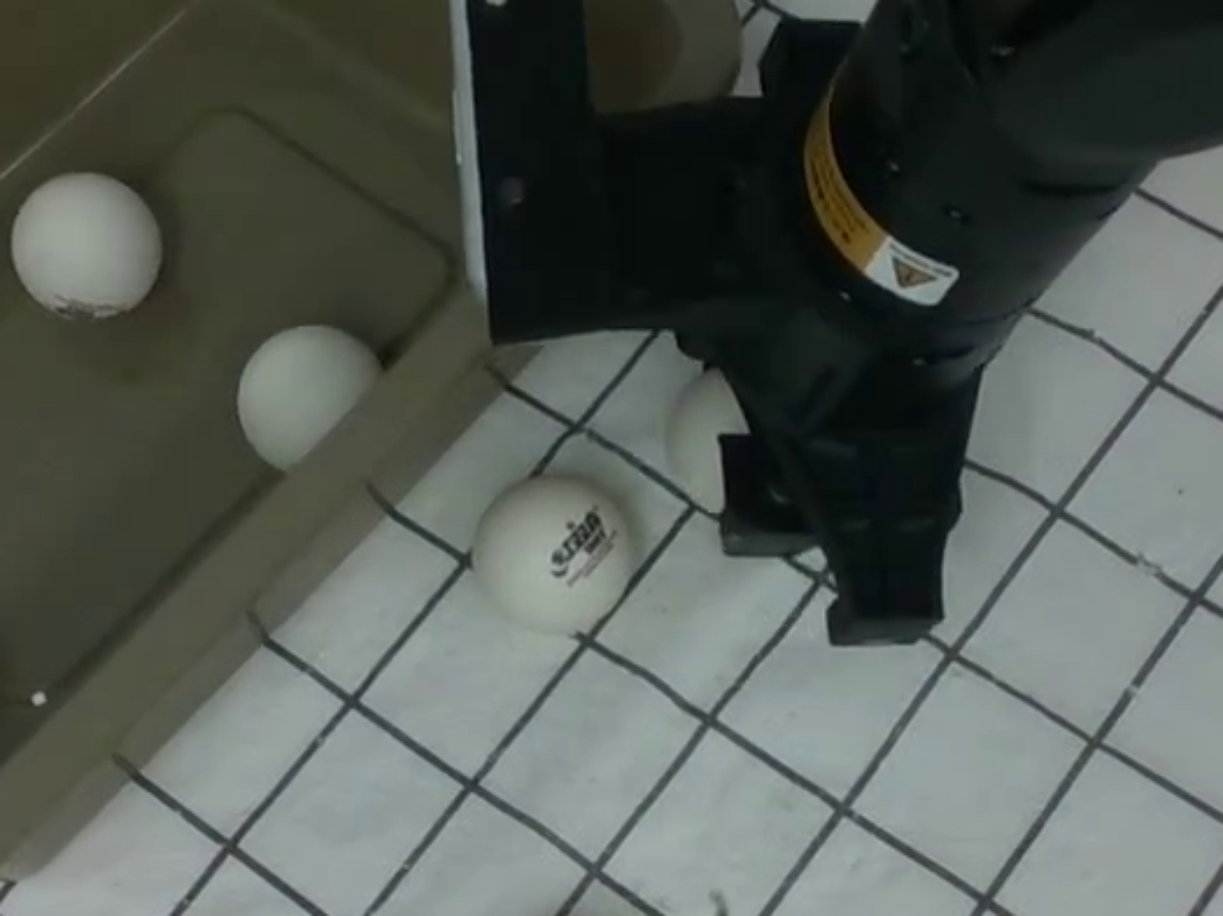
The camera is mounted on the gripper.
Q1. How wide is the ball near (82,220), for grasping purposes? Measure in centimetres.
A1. Approx. 3.8 centimetres

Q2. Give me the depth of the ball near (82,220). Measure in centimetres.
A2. Approx. 56.0 centimetres

